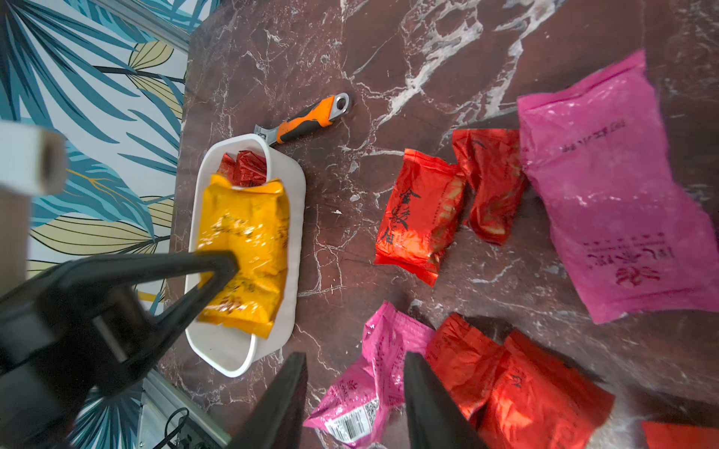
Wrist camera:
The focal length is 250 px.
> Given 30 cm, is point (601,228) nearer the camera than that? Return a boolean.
true
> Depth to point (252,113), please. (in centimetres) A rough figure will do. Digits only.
40
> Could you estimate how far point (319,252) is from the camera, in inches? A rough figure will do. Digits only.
11
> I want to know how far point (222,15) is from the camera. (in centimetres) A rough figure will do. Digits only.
50
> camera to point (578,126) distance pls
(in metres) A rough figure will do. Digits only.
0.14
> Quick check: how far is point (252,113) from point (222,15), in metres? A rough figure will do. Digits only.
0.26
